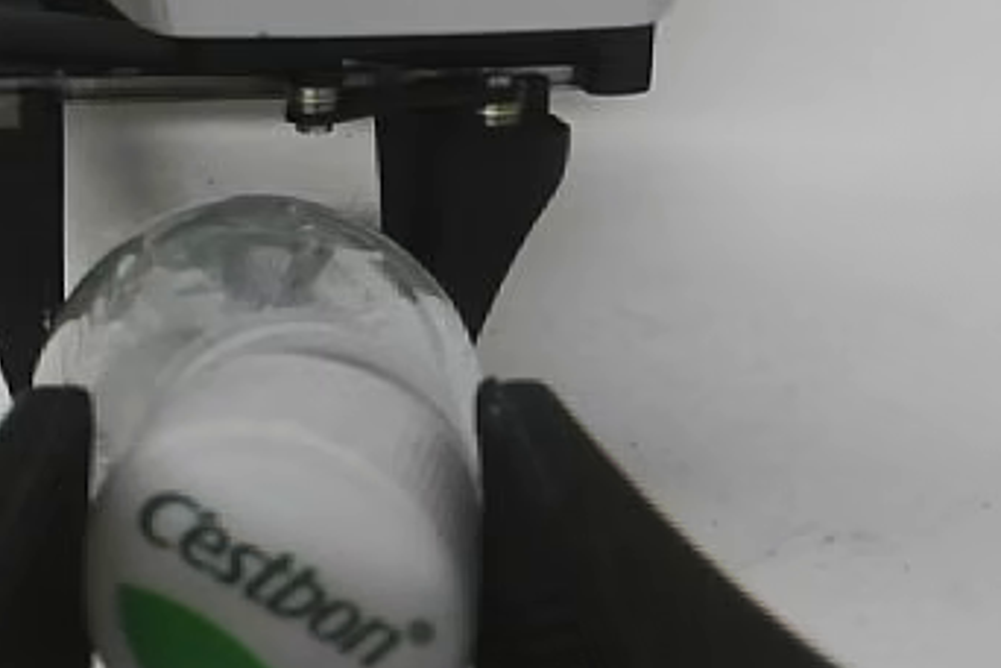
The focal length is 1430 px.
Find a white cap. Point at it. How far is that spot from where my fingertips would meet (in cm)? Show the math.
Where the fingertips would meet: pixel (288, 502), depth ≈ 12.1 cm
White cap: pixel (285, 525), depth ≈ 10.0 cm
Forward = object depth - fingertip depth = 10.0 - 12.1 = -2.1 cm
Right of the fingertips ≈ 0.0 cm
Down from the fingertips ≈ -0.3 cm
Total distance = √(forward² + right² + down²) = √((-2.1)² + 0.0² + (-0.3)²) = 2.1 cm
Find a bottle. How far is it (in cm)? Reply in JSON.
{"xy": [279, 370], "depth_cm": 10.9}
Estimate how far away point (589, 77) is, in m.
0.242
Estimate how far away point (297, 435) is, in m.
0.101
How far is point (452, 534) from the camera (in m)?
0.103
